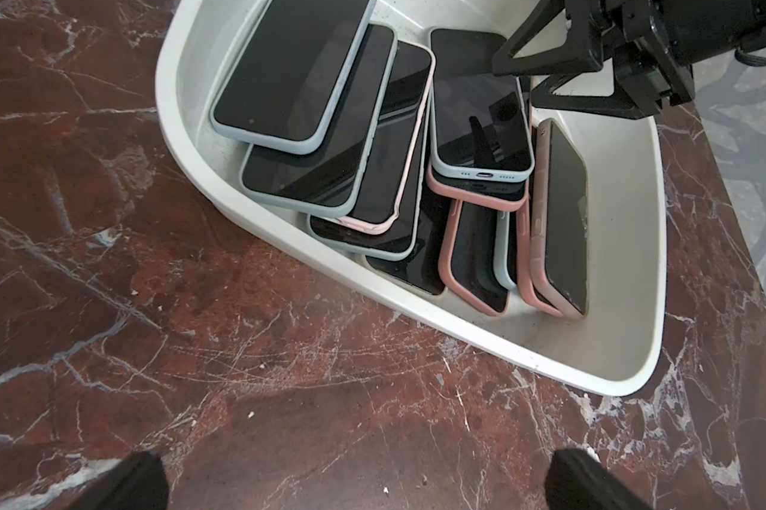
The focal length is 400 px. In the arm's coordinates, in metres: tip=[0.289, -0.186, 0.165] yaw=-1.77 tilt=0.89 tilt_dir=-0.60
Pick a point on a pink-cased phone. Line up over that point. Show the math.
Pink-cased phone: at (570, 313)
Where the gripper would land: (238, 424)
Offset right in the image ≈ 0.239 m
Offset up in the image ≈ 0.069 m
Image right, in the arm's axes = (cos(yaw), sin(yaw)) = (cos(-1.77), sin(-1.77)) = (-0.198, -0.980)
Image up, in the arm's axes = (-sin(yaw), cos(yaw)) = (0.980, -0.198)
Move = offset right × image right + offset up × image up = 0.239 × (-0.198, -0.980) + 0.069 × (0.980, -0.198) = (0.020, -0.248) m
New position = tip + move = (0.289, -0.186) + (0.020, -0.248) = (0.309, -0.434) m
Length of the move = √(0.020² + (-0.248)²) = 0.249 m
Already lined up (within 0.02 m)? 0.249 ≥ 0.02, so no
